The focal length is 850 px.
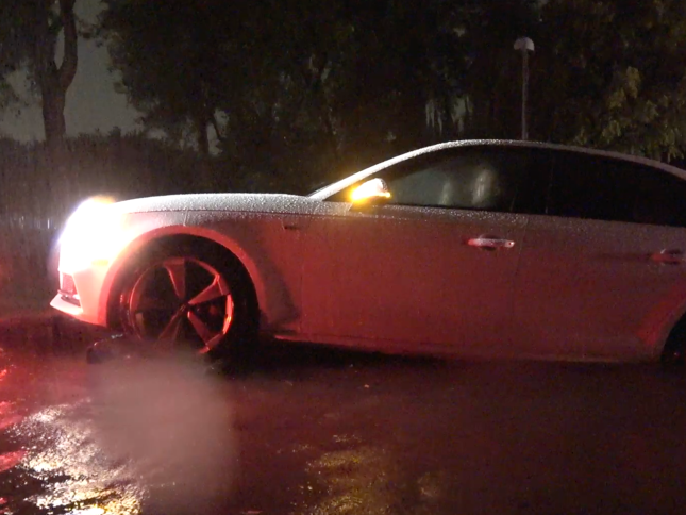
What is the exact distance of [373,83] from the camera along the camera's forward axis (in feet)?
72.6

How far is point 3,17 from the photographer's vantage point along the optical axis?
1678 centimetres

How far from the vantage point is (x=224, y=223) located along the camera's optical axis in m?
5.17

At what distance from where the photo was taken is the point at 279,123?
23636 mm

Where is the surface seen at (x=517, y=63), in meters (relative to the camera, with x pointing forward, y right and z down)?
(21.23, 4.37, -4.87)

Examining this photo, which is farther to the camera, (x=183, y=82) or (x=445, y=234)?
(x=183, y=82)

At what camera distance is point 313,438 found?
13.0ft

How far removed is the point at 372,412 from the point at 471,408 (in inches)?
20.7

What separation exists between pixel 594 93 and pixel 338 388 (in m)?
16.6

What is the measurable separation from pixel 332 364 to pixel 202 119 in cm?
2015

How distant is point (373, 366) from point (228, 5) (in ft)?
52.8

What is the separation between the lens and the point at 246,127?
24.2 m

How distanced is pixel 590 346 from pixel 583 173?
1.05 metres

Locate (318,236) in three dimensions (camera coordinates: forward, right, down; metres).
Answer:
(5.08, -0.14, -0.12)

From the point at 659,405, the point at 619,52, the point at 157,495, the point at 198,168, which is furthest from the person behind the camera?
the point at 198,168

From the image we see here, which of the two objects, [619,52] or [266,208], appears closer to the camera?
[266,208]

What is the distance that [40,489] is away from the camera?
335cm

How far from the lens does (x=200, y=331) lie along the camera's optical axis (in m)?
5.20

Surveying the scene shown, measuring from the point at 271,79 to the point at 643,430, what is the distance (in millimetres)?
18672

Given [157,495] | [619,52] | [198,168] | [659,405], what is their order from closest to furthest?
[157,495] < [659,405] < [619,52] < [198,168]

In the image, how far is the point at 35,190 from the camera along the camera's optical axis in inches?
795

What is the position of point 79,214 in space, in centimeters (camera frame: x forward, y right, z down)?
(592, -179, -29)

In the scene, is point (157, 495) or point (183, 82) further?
point (183, 82)
